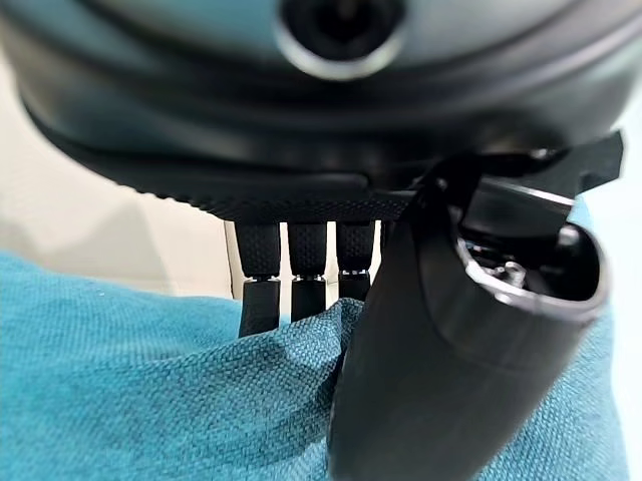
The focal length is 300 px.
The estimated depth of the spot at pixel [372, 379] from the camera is 3 in.
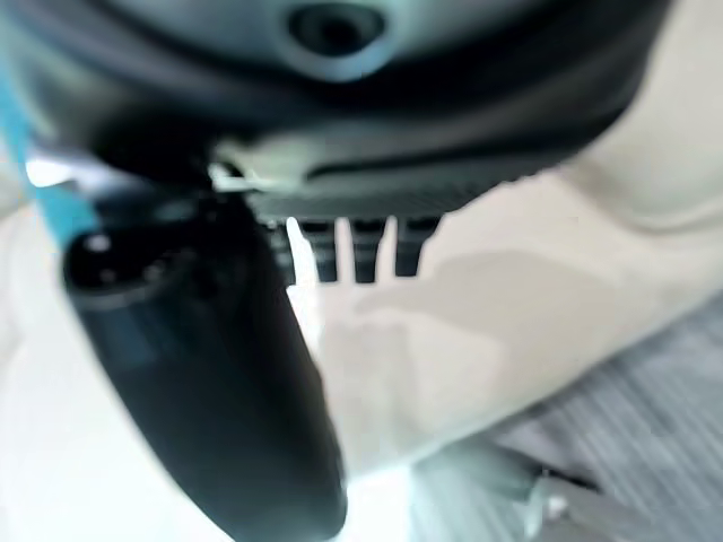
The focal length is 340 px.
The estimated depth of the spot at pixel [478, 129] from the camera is 2 in.
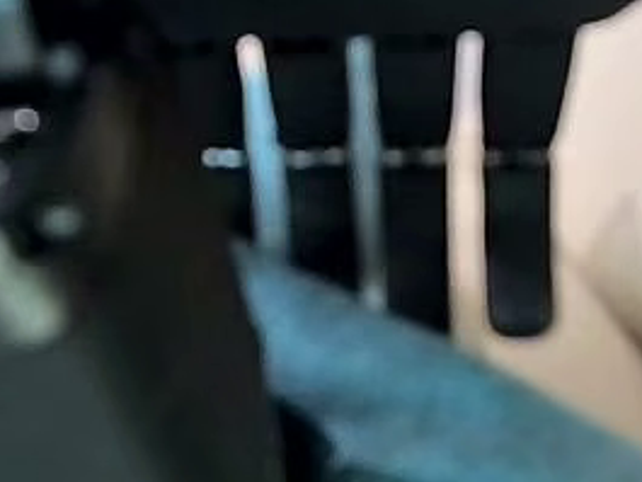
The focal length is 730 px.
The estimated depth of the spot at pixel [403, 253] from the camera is 5 in.
